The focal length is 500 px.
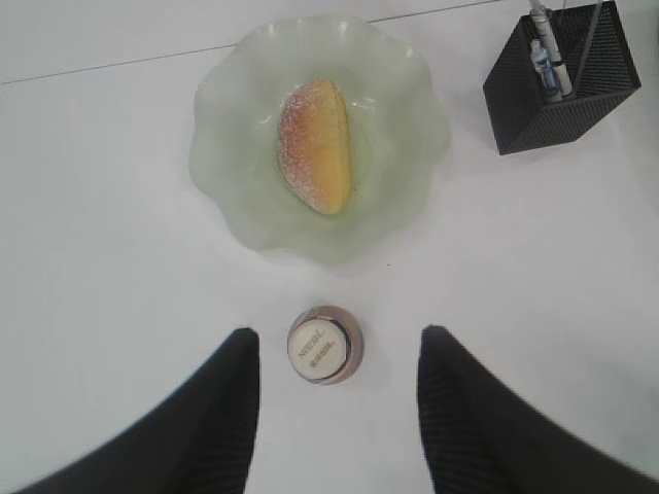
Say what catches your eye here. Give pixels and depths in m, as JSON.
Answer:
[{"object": "coffee", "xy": [324, 347], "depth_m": 0.280}, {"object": "plate", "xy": [412, 124], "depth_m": 0.446}, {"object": "pen holder", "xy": [535, 103], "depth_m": 0.376}]

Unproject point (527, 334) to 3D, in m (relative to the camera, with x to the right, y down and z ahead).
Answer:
(0.169, 0.089, 0.437)

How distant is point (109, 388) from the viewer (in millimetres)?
446

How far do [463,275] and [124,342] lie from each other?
12.11 inches

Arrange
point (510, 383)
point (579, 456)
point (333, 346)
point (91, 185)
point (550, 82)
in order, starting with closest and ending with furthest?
point (579, 456)
point (333, 346)
point (550, 82)
point (510, 383)
point (91, 185)

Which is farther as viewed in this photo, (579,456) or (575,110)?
(575,110)

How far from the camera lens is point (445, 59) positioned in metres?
0.493

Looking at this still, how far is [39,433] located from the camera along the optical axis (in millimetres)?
442

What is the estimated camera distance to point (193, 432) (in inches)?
2.99

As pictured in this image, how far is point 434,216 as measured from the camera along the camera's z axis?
0.462 meters

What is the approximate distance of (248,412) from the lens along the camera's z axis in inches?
4.17

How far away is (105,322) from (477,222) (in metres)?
0.346

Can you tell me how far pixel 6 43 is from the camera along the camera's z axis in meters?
0.519

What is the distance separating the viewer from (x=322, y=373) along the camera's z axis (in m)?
0.279

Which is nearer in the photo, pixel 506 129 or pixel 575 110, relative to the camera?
pixel 575 110

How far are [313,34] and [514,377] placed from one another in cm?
34.4

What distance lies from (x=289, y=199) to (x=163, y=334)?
0.543ft

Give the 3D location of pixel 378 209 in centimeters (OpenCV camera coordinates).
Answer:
(4.2, -1.9, 44.5)
